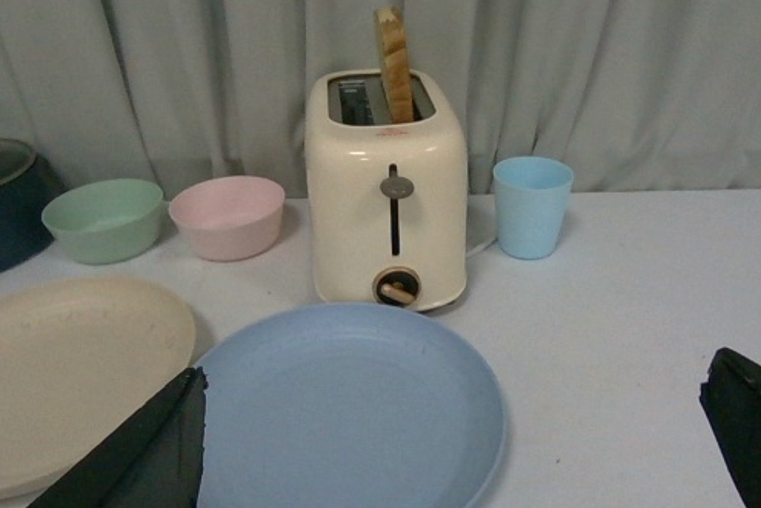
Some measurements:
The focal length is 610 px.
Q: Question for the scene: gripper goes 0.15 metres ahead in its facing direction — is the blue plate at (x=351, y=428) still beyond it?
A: yes
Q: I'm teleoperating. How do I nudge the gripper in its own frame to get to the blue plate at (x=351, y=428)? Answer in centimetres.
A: 3 centimetres to the left / 26 centimetres down / 22 centimetres forward
